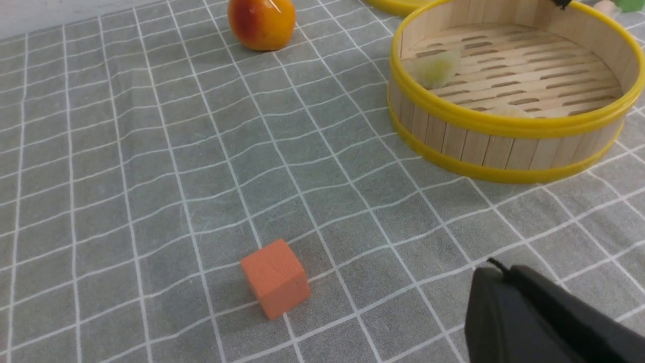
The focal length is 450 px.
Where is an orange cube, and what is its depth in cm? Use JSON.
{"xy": [274, 271], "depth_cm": 31.4}
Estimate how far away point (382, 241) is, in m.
0.367
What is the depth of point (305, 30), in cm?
60.1
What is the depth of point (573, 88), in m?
0.429
